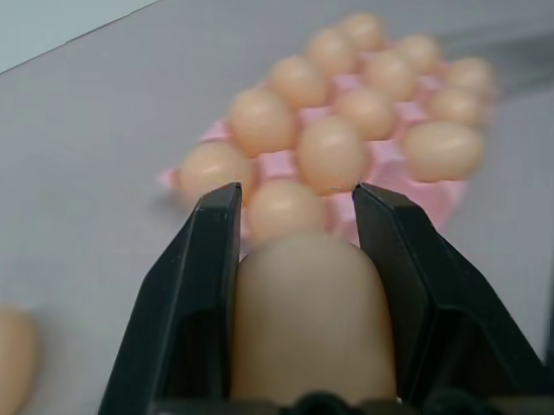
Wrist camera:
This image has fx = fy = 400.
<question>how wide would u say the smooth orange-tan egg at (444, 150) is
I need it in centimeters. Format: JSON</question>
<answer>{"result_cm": 4.4}</answer>
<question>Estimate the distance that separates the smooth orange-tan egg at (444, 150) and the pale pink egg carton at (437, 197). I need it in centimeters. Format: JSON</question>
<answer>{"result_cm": 2.6}</answer>
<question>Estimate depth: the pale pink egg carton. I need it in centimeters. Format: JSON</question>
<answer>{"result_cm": 21.8}</answer>
